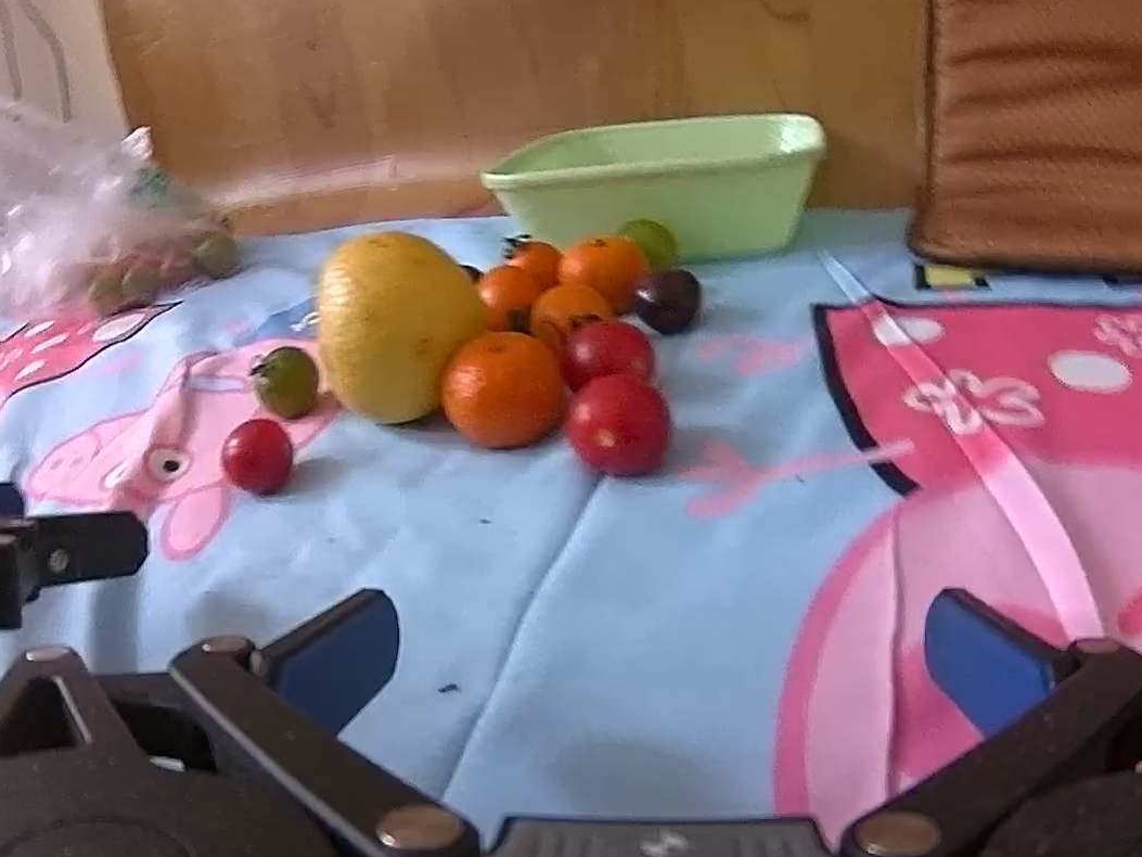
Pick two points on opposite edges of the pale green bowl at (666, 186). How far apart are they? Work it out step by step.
Real span: about 15.1 cm
Edges: (498, 200), (812, 184)
Span in pixels = sqrt((812 - 498)^2 + (200 - 184)^2) = 314 px
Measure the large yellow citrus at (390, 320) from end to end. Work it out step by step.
Real span: about 6.0 cm
Edges: (340, 400), (438, 246)
Span in pixels = sqrt((438 - 340)^2 + (400 - 246)^2) = 183 px
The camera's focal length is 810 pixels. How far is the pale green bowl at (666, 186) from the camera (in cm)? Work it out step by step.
Distance = focal length * real span / span in pixels = 810 * 15.1 / 314 = 39.0 cm
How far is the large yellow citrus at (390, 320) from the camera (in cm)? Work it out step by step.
Distance = focal length * real span / span in pixels = 810 * 6.0 / 183 = 26.6 cm
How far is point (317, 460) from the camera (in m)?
0.257
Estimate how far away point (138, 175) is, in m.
0.488
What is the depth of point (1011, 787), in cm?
6.1
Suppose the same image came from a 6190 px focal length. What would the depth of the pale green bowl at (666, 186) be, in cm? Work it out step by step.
Distance = focal length * real span / span in pixels = 6190 * 15.1 / 314 = 297.7 cm
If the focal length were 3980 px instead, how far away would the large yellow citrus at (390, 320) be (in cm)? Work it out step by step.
Distance = focal length * real span / span in pixels = 3980 * 6.0 / 183 = 130.5 cm
